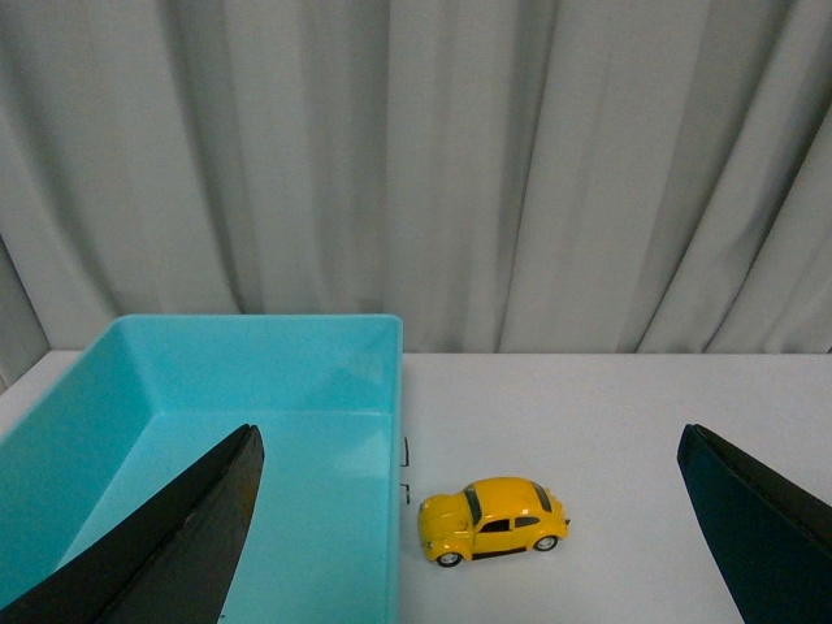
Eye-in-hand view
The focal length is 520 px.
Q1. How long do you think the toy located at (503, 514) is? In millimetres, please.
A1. 102

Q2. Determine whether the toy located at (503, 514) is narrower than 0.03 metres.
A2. No

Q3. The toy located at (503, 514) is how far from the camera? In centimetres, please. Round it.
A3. 35

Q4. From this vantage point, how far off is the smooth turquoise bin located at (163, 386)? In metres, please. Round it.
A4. 0.47

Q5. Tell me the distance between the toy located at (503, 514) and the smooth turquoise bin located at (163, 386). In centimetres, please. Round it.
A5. 32

